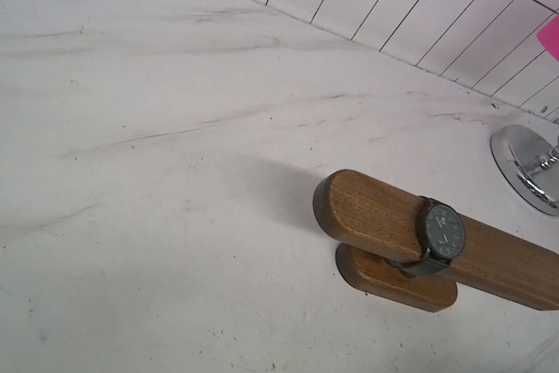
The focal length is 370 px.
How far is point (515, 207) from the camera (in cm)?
50.9
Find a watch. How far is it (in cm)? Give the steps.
Location: (437, 225)
Edges: (411, 276), (452, 208)
Size in the image = √((452 - 411)² + (276 - 208)²) = 79 px
Actual size ≈ 5.7 cm
Depth = focal length × actual size / size in the image = 370 × 5.7 / 79 = 26.7 cm
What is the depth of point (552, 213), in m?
0.528
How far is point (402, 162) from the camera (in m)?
0.452
